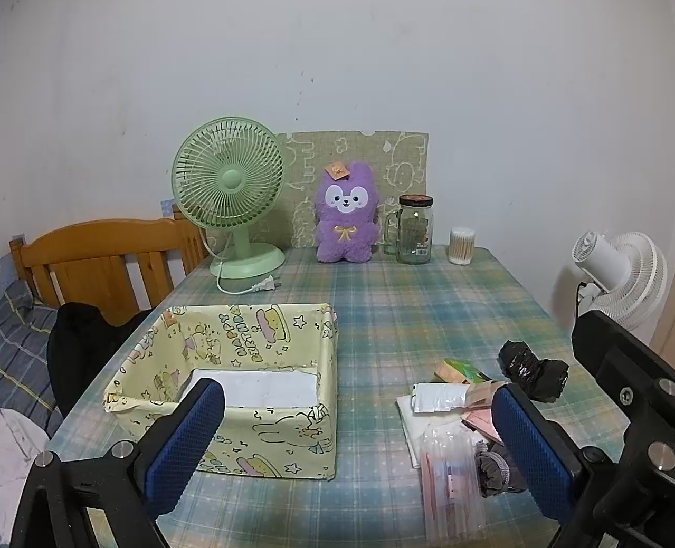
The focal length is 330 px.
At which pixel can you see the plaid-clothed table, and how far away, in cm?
(406, 310), 51.9 cm

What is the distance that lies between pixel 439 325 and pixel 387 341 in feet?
0.295

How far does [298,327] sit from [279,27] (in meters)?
0.692

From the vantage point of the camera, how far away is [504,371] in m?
0.357

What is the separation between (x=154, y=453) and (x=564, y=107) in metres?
0.987

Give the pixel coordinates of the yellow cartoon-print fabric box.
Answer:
(226, 394)

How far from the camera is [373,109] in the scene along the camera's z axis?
2.219 feet

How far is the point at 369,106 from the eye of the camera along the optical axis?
0.673 metres

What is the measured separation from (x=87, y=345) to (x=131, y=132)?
59.0 centimetres

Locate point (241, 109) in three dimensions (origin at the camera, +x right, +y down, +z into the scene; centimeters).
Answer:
(-23.2, -39.2, 68.0)

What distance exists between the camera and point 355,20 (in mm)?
583

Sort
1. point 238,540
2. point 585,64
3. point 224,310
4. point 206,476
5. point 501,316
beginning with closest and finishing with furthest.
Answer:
point 238,540 < point 206,476 < point 224,310 < point 501,316 < point 585,64

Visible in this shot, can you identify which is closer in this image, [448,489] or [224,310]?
[448,489]

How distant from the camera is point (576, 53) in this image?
54.7cm

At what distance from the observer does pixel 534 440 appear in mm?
69

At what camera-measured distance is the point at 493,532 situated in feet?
0.586

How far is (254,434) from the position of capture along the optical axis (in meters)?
0.217

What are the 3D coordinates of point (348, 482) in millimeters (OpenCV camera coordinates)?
(8, 185, 246)

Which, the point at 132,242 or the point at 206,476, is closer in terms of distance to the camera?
the point at 206,476
